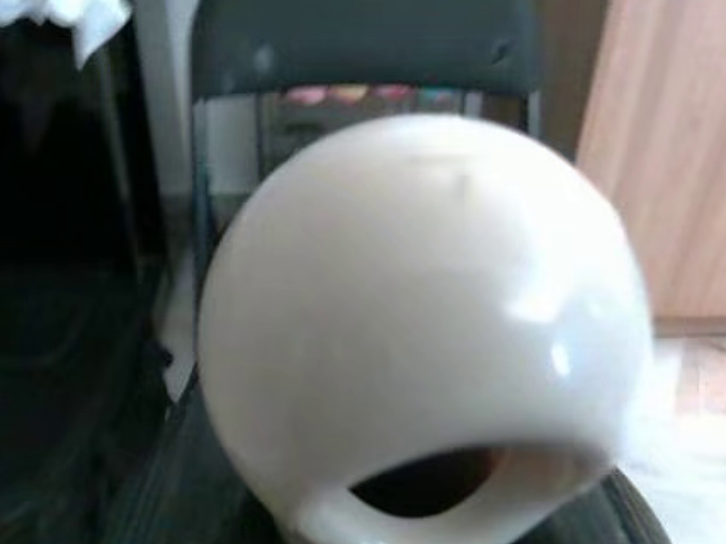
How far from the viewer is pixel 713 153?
1.111 m

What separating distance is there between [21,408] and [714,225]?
1.089 m

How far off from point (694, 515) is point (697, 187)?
1.646 ft

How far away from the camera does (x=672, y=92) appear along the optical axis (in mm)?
1051

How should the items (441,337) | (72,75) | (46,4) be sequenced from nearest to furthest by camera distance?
(441,337) < (46,4) < (72,75)

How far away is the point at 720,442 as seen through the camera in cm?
113.9

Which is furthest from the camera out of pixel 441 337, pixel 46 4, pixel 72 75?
pixel 72 75

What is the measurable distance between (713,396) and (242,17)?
0.996 m

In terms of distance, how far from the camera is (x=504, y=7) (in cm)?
82.8

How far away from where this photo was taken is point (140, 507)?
0.061 meters

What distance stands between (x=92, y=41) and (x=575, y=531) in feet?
2.966

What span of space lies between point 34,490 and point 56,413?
10.6 centimetres

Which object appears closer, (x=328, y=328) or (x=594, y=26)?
(x=328, y=328)

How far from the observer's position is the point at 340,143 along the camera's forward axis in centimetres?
6.4

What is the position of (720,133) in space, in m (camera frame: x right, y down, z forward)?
(0.534, -0.207, 1.093)

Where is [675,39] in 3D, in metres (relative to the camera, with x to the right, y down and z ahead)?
(0.431, -0.320, 1.010)

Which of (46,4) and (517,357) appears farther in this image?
(46,4)

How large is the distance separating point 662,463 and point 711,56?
1.982 ft

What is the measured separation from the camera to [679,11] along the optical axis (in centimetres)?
99.1

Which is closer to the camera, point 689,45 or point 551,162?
point 551,162

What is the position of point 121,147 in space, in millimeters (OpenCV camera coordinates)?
(-358, -186, 1012)

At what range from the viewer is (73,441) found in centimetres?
79.7

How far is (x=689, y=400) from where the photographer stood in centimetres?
122.2
